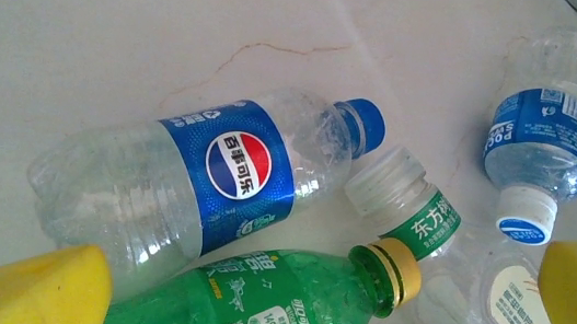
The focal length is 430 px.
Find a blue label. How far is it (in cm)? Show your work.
Pixel: (231, 147)
Edges: (214, 108), (253, 231)
Apparent size = sqrt((253 - 214)^2 + (231 - 108)^2) = 129 px
Actual size ≈ 5.3 cm
Distance from the camera = focal length * actual size / apparent size = 430 * 5.3 / 129 = 17.7 cm
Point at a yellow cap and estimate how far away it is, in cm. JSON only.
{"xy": [399, 262], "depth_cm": 19.2}
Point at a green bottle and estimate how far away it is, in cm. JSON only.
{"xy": [285, 309], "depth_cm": 14.7}
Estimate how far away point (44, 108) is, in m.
0.19
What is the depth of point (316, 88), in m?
0.26
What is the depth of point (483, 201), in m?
0.28
